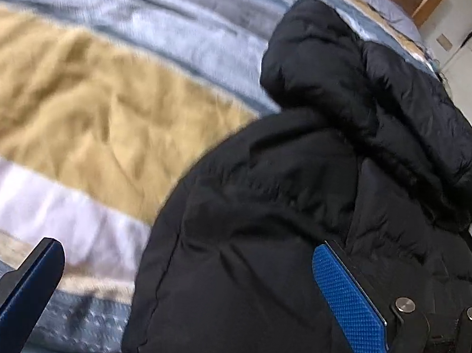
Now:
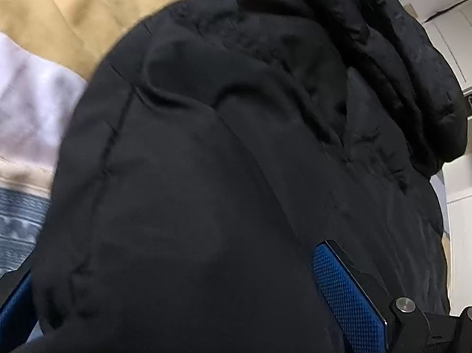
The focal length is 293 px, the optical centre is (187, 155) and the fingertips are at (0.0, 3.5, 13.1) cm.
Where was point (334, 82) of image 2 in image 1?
[339, 188]
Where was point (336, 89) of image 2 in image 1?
[342, 194]
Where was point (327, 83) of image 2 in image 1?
[333, 192]
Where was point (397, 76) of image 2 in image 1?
[407, 156]
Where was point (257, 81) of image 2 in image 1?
[258, 223]
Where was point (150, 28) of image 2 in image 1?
[187, 187]
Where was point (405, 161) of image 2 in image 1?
[422, 232]
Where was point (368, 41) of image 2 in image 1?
[377, 132]
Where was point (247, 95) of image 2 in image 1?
[250, 234]
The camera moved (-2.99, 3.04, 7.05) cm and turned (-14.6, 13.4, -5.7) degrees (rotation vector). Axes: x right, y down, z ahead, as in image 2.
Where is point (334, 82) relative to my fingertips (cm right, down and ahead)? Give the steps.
Match in image 1: (339, 188)
Lens distortion: large, but it mostly cancels out here
Corrected for the turn = (339, 188) rotated by (14.6, -13.4, 5.7) degrees = (260, 124)
Parallax in x = 260 − 334 = -74 px
Pixels from centre = 260 − 187 = 73 px
Depth = (focal length × move right − pixels from centre × move ahead) ÷ parallax = (293 × (-2.99) − 73 × 7.05) ÷ (-74) = (-876.07 − 514.65) ÷ (-74) = -1390.72 ÷ (-74) = 18.8 cm
Right of the camera ≈ 10.6 cm
Down from the camera ≈ -5.3 cm
From the fingertips = (right, down, depth) − fingertips = (10.6, -5.3, 18.8) − (0.0, 3.5, 13.1) = (10.6, -8.8, 5.7) cm
Between the fingers? no
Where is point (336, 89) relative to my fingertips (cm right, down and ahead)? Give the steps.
Match in image 1: (342, 194)
Lens distortion: large, but it mostly cancels out here
Corrected for the turn = (342, 194) rotated by (14.6, -13.4, 5.7) degrees = (261, 129)
Parallax in x = 261 − 336 = -75 px
Pixels from centre = 261 − 187 = 74 px
Depth = (focal length × move right − pixels from centre × move ahead) ÷ parallax = (293 × (-2.99) − 74 × 7.05) ÷ (-75) = (-876.07 − 521.7) ÷ (-75) = -1397.77 ÷ (-75) = 18.6 cm
Right of the camera ≈ 10.6 cm
Down from the camera ≈ -4.7 cm
From the fingertips = (right, down, depth) − fingertips = (10.6, -4.7, 18.6) − (0.0, 3.5, 13.1) = (10.6, -8.2, 5.5) cm
Between the fingers? no
